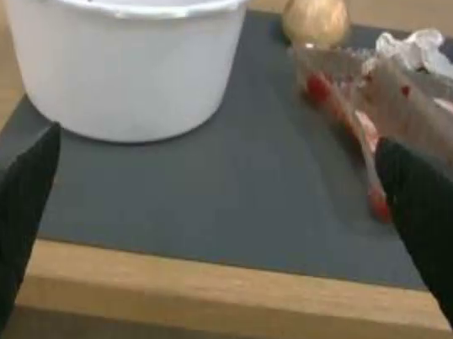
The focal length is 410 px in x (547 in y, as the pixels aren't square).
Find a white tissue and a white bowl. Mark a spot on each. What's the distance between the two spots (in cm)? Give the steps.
White tissue: at (417, 52), depth ≈ 47.3 cm
White bowl: at (110, 52), depth ≈ 28.1 cm
Offset in the image plane ≈ 32.2 cm
Depth offset = 47.3 − 28.1 = 19.2 cm
Total distance = √(offset in the image plane² + depth offset²) = √(32.2² + 19.2²) = 37.5 cm
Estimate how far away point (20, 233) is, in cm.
10.4
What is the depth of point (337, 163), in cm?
33.6
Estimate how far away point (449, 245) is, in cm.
9.6
